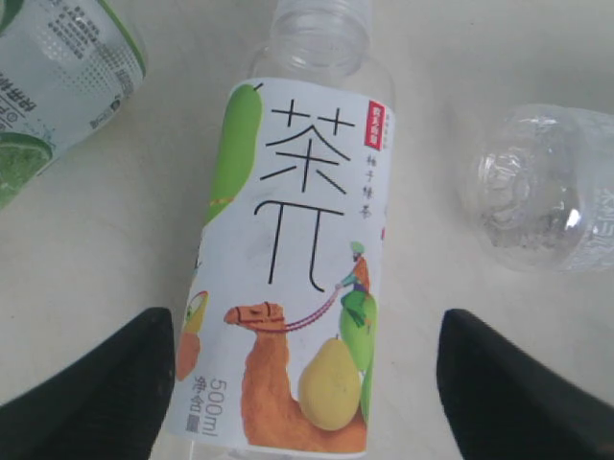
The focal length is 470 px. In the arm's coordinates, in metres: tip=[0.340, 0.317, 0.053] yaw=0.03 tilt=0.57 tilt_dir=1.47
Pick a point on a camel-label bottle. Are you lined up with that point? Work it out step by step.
Camel-label bottle: at (298, 278)
Spot straight below the gripper: (306, 340)
Offset right in the picture: about -0.002 m
Offset up in the picture: about 0.017 m
Picture right, in the arm's axes = (cos(yaw), sin(yaw)) = (cos(0.03), sin(0.03)) = (1.000, 0.030)
Picture up, in the arm's axes = (-sin(yaw), cos(yaw)) = (-0.030, 1.000)
Move = offset right * picture right + offset up * picture up = -0.002 * (1.000, 0.030) + 0.017 * (-0.030, 1.000) = (-0.003, 0.017) m
Goal = tip + move = (0.340, 0.317) + (-0.003, 0.017) = (0.337, 0.334) m
Distance to move = sqrt((-0.003)^2 + 0.017^2) = 0.017 m
Lined up (within 0.02 m)? 0.017 < 0.02, so yes
